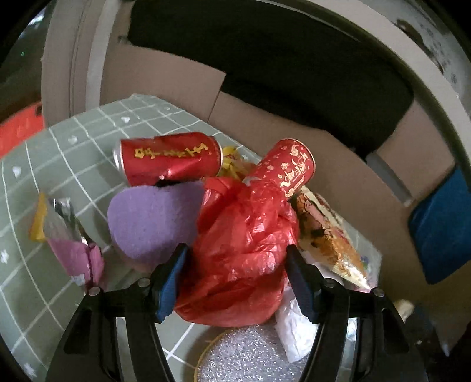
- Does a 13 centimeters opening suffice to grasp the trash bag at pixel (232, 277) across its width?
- yep
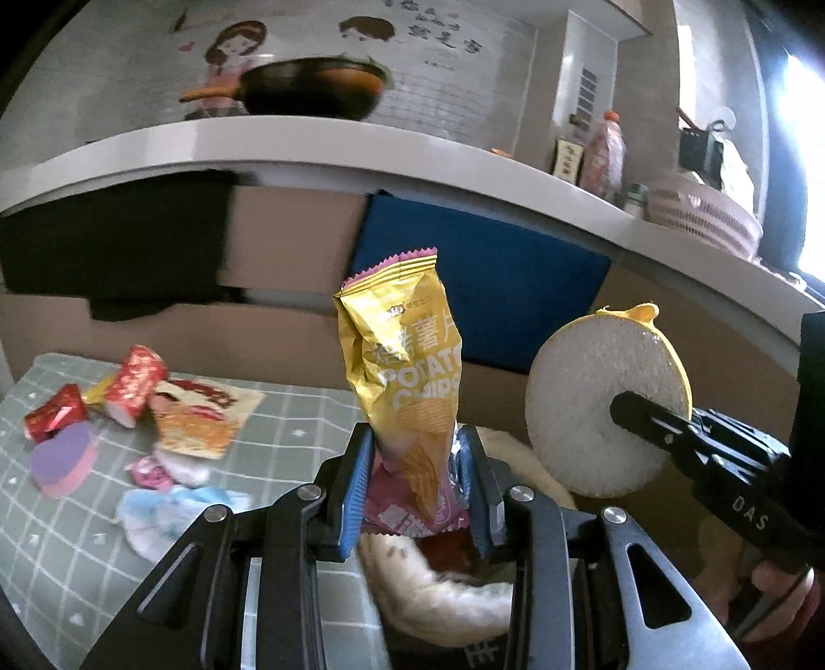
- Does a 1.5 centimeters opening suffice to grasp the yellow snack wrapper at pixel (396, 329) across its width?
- nope
